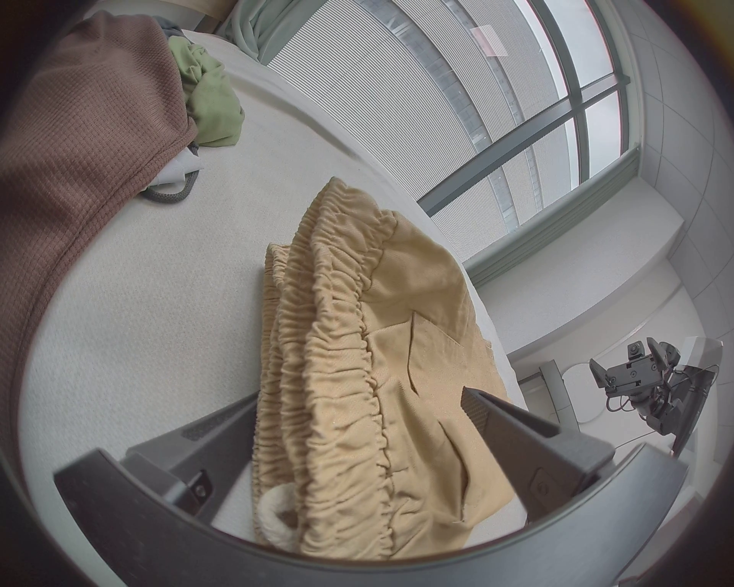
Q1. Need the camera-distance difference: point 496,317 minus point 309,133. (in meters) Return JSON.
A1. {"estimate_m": 1.498}

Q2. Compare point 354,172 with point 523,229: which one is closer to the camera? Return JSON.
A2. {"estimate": "point 354,172"}

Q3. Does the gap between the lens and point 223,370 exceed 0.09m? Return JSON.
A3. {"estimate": false}

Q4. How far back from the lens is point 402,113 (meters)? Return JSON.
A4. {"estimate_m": 0.861}

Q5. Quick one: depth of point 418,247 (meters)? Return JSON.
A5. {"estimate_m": 0.092}

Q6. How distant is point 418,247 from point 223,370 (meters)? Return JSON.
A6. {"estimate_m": 0.097}

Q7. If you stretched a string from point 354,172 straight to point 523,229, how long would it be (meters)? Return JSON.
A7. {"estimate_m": 1.794}

